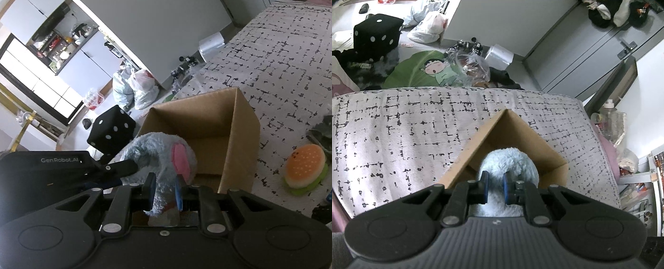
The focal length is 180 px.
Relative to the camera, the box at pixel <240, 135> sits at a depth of 167 millimeters.
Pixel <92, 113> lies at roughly 2212 millimeters from the camera.
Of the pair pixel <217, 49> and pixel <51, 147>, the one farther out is pixel <51, 147>.
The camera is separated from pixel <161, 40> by 1188 millimeters.
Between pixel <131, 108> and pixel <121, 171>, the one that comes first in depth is pixel <121, 171>.
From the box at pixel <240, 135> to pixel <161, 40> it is 1242 millimeters.
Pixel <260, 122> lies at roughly 249 millimeters from the camera.
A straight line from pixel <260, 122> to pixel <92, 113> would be 2277 millimeters long.
